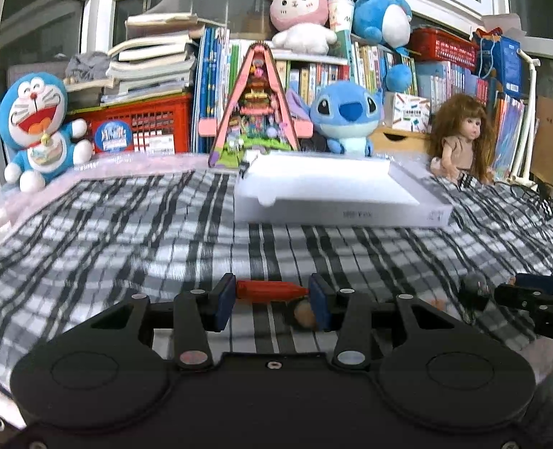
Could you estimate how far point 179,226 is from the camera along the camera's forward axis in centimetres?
29.4

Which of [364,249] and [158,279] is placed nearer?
[158,279]

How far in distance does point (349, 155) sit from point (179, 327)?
0.503m

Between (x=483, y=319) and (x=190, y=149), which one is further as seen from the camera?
(x=190, y=149)

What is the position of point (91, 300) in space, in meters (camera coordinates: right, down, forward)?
(-0.156, 0.067, 0.182)

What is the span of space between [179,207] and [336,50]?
0.569m

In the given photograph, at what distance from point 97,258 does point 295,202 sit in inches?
8.88

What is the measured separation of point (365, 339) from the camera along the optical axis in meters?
0.067

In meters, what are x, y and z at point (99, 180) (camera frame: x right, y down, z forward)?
(-0.334, -0.079, 0.422)

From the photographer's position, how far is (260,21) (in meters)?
0.693

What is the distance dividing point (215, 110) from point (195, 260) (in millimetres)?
420

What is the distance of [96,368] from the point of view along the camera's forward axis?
47mm

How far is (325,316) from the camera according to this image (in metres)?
0.098

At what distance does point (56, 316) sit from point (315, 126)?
1.753 feet

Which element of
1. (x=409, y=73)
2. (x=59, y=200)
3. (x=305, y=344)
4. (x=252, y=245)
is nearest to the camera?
(x=305, y=344)

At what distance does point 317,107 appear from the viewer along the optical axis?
19.75 inches

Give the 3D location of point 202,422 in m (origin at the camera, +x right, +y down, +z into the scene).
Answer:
(-0.014, 0.038, 0.040)

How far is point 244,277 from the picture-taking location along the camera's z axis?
0.769 ft

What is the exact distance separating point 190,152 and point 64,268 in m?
0.432

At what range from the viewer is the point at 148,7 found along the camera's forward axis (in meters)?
0.571

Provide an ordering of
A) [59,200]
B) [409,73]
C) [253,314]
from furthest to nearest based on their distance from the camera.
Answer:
1. [409,73]
2. [59,200]
3. [253,314]

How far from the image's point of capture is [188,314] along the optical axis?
8.0cm

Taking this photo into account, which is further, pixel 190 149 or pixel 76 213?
pixel 190 149
